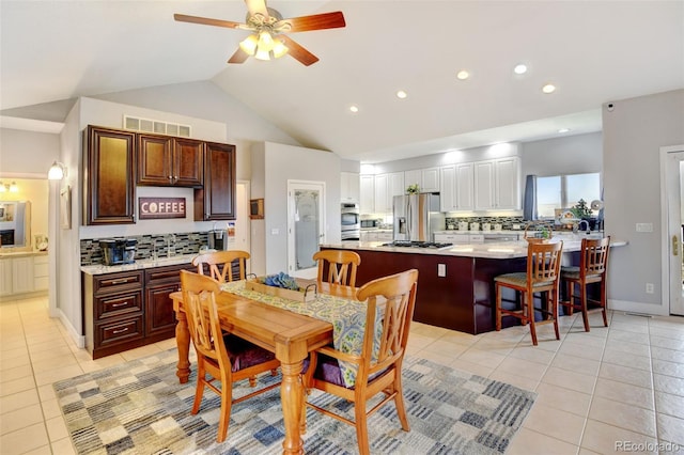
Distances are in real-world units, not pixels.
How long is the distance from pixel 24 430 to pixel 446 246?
4.05 metres

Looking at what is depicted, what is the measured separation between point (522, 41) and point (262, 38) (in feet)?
9.09

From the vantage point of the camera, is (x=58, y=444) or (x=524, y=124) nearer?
(x=58, y=444)

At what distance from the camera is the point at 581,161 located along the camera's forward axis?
6023 mm

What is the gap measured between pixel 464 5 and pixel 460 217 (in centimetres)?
489

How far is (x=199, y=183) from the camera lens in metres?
4.30

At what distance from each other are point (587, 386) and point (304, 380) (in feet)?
7.07

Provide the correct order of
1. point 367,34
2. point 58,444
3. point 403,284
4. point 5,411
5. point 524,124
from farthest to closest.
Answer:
point 524,124
point 367,34
point 5,411
point 58,444
point 403,284

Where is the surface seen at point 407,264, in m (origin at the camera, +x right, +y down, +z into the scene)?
(0.80, 0.45, 4.12)

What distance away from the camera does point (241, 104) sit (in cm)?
605

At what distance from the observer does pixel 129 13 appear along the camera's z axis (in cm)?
258

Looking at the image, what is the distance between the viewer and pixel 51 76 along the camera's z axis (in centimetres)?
323

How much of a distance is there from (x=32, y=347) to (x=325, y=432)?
11.7 feet

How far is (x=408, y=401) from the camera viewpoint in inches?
92.7

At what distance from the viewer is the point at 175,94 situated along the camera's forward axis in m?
5.03

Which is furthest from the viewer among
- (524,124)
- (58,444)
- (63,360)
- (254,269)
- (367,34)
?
(254,269)

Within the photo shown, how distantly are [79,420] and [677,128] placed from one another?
21.0 feet

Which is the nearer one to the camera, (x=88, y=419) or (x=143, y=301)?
(x=88, y=419)

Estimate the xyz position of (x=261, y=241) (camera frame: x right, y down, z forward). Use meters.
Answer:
(-1.45, 0.26, 6.07)

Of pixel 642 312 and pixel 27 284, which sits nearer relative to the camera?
pixel 642 312

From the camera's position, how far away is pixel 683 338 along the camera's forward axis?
11.1ft

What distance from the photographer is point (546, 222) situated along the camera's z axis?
6273 millimetres

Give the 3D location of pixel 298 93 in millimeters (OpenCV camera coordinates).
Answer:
(-693, -2147, 5402)
